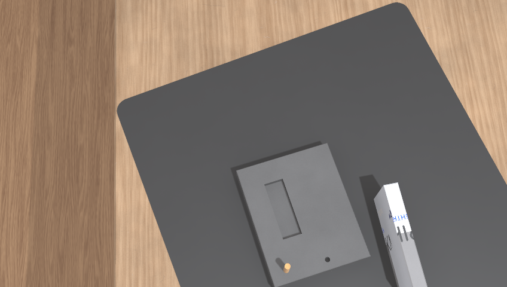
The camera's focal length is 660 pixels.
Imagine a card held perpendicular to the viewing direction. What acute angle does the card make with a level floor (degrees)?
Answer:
Roughly 20 degrees
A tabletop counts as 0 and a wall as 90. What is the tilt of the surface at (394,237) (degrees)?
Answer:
Roughly 89 degrees
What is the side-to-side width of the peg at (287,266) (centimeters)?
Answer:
Roughly 0.5cm
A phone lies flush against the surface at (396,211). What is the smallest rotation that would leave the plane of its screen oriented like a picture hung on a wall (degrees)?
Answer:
Roughly 90 degrees
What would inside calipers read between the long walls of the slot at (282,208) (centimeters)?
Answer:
Roughly 1.7cm
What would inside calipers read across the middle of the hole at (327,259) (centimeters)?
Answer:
Roughly 0.4cm
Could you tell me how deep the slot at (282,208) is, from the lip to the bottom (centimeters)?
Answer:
Roughly 0.6cm
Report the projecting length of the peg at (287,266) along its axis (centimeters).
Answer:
Roughly 1.9cm
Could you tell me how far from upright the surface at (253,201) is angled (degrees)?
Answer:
Roughly 90 degrees
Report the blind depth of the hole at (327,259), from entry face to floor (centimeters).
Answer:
Roughly 0.9cm
